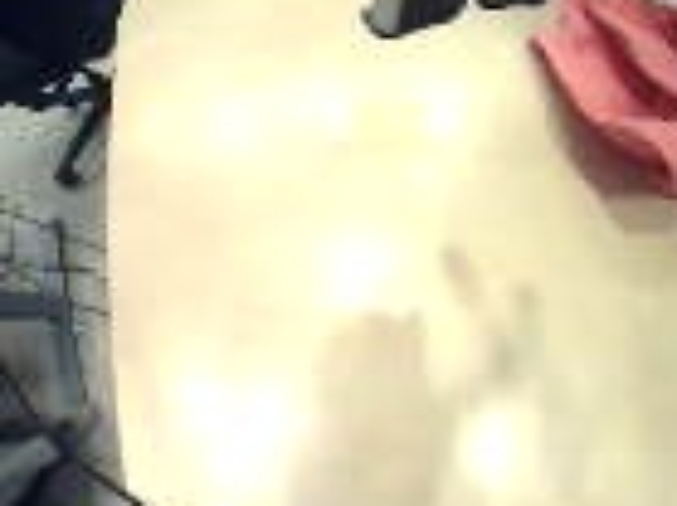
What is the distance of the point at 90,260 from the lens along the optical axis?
1126 millimetres

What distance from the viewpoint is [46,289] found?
3.670ft

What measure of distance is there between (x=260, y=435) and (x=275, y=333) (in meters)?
0.068

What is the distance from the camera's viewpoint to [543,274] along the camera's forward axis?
0.233 metres

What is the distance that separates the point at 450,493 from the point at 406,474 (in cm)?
3.2

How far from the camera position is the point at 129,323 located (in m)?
0.240

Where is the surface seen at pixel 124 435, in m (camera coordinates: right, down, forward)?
(-0.159, 0.124, 0.215)

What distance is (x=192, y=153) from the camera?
27.4 cm

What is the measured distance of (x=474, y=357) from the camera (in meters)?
0.220

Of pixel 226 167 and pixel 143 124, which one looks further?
pixel 143 124

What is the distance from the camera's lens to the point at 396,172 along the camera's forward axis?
0.256 meters

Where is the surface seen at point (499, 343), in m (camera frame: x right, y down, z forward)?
(0.100, 0.047, 0.222)

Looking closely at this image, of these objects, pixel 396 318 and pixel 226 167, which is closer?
pixel 396 318

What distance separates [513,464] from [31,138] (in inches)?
74.11

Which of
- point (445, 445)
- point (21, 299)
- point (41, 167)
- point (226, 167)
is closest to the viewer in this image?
point (445, 445)

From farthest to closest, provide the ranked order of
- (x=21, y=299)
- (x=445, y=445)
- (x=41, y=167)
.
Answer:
(x=41, y=167) → (x=21, y=299) → (x=445, y=445)

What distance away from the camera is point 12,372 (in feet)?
3.361

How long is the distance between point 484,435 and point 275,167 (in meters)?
0.219

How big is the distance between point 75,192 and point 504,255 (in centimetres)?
143.2

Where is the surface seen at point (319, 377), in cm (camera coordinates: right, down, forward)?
(-1.1, 7.5, 22.0)

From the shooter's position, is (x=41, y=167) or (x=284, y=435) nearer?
(x=284, y=435)

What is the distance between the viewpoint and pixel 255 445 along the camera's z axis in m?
0.209

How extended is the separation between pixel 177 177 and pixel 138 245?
5.8cm
